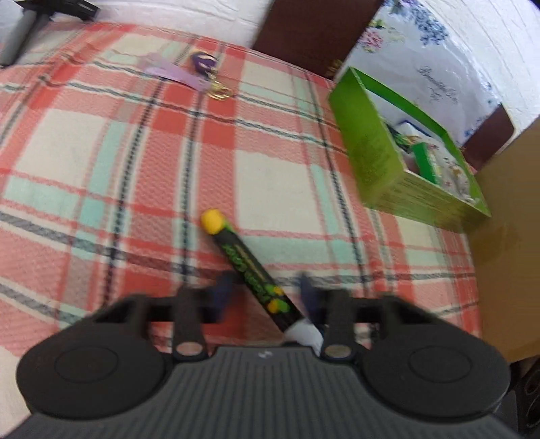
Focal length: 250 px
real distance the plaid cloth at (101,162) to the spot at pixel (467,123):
30.7 inches
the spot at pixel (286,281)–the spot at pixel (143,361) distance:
5.3 inches
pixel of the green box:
(398,159)
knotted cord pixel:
not found
